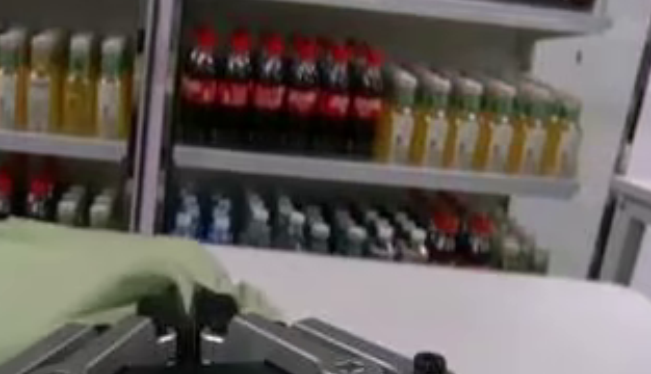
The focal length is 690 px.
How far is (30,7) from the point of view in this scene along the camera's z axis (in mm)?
1604

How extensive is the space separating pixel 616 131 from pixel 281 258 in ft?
3.902

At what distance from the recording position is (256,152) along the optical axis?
4.747 feet

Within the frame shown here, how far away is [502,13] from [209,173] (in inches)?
29.02

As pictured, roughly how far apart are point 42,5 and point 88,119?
42.5cm

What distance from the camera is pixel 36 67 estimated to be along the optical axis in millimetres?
1345

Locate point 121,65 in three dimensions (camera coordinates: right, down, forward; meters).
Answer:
(-0.424, -0.253, 1.389)

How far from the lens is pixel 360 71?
1.498 metres

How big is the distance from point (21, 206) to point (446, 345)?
115.6cm

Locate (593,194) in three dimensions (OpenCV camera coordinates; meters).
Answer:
(0.617, 0.019, 1.751)

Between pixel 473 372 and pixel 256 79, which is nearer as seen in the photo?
pixel 473 372

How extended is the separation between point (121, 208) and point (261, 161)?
34.3 cm

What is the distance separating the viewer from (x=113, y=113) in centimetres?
138.3

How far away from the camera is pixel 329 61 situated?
4.903 feet

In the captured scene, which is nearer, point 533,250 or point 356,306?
point 356,306

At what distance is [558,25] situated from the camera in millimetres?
1574

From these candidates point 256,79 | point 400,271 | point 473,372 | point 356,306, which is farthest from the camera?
point 256,79

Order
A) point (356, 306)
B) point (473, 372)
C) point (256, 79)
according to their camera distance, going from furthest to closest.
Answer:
1. point (256, 79)
2. point (356, 306)
3. point (473, 372)

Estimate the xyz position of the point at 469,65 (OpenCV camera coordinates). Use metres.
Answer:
(0.359, -0.313, 1.880)

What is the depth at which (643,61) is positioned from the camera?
1.488 m

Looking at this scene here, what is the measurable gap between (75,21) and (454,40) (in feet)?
3.148

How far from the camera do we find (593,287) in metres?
0.707

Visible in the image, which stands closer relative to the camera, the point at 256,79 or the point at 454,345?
the point at 454,345
